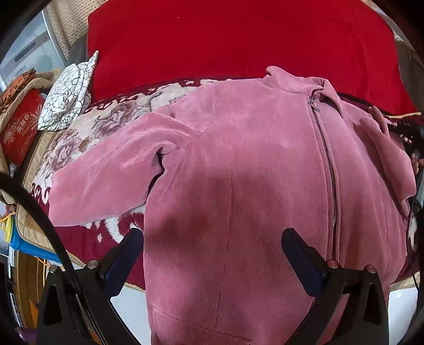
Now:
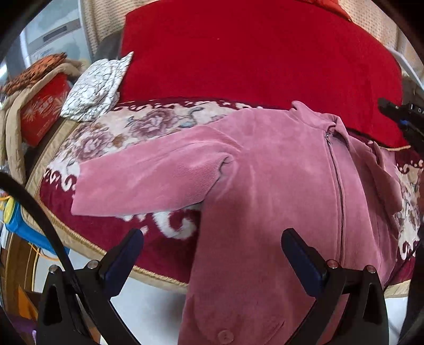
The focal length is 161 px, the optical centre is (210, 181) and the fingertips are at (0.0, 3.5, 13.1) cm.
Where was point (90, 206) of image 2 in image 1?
[60, 216]
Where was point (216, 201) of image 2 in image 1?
[159, 200]
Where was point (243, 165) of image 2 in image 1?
[193, 152]
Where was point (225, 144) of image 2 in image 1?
[169, 130]
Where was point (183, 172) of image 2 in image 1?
[121, 171]
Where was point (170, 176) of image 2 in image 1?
[111, 177]
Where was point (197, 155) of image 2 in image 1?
[135, 149]
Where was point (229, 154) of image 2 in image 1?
[167, 143]
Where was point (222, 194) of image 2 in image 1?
[165, 192]
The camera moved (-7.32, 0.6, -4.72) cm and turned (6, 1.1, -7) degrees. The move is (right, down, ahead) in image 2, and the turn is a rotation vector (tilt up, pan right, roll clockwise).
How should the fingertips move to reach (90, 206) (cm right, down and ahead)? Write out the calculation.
Same point in image 1: (60, 216)
Lens distortion: too large to triangulate
Depth ≈ 23.8 cm
Right of the camera ≈ -22.6 cm
Down from the camera ≈ 4.5 cm
Offset = (right, down, depth) − fingertips = (-22.6, 4.5, 23.8) − (0.0, 3.5, 13.1) = (-22.6, 1.0, 10.7) cm
Would closing now pinch that exact spot? no
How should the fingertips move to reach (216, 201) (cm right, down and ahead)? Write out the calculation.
Same point in image 1: (159, 200)
Lens distortion: small
With the camera's turn undone = (159, 200) rotated by (-6, -1.1, 7) degrees = (152, 211)
Parallax in x = 152 − 216 = -64 px
Pixels from centre = 152 − 210 = -58 px
Depth = (focal length × move right − pixels from centre × move ahead) / parallax = (161 × (-7.32) − (-58) × (-4.72)) / (-64) = (-1178.52 − 273.76) / (-64) = -1452.28 / (-64) = 22.7 cm
Right of the camera = (x − centre x) × depth / focal length = (216 − 210) × 22.7 / 161 = 0.8 cm
Down from the camera = (y − centre y) × depth / focal length = (201 − 181) × 22.7 / 161 = 2.8 cm
Offset = (right, down, depth) − fingertips = (0.8, 2.8, 22.7) − (0.0, 3.5, 13.1) = (0.8, -0.7, 9.6) cm
Would closing now pinch that exact spot? no
